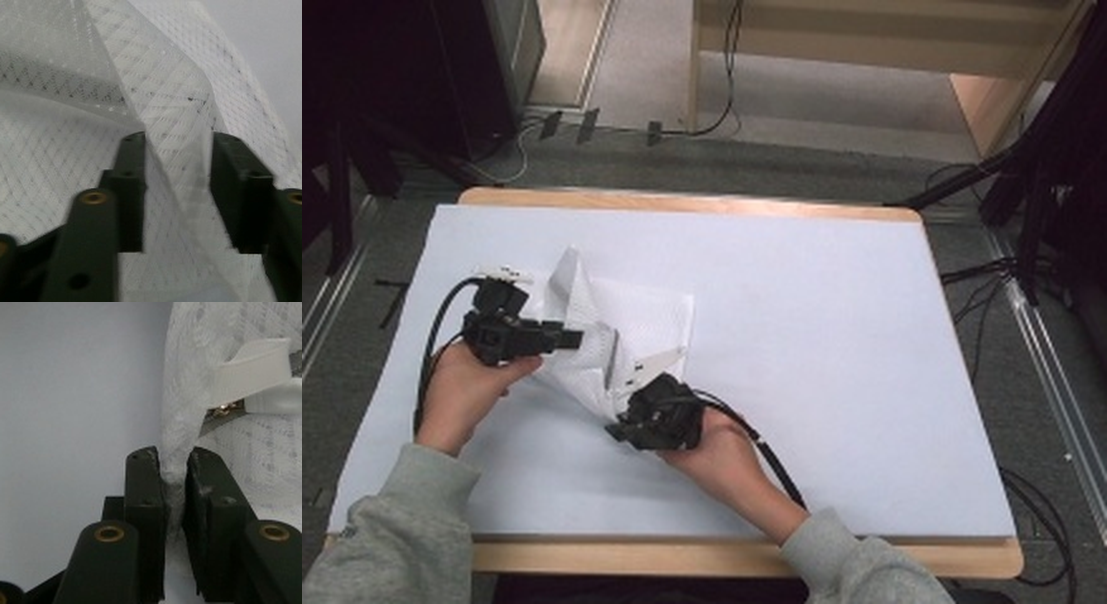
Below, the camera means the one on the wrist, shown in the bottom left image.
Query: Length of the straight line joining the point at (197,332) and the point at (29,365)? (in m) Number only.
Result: 0.097
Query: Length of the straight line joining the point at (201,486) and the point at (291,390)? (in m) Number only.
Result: 0.055
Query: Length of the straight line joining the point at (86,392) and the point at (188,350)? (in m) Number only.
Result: 0.067
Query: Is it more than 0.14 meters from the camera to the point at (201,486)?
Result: nope
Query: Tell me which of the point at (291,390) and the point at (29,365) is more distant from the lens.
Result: point at (29,365)
